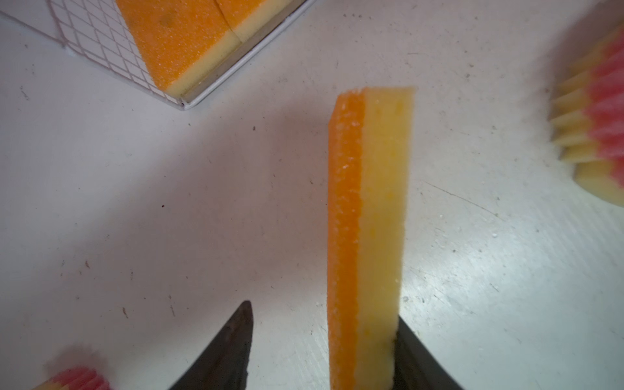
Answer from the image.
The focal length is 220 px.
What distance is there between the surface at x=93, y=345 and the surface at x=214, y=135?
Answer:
23.5 centimeters.
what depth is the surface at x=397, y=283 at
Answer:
7.0 centimeters.
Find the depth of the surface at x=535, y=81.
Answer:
13.4 centimeters.
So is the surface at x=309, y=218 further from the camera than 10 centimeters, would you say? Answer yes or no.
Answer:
Yes.
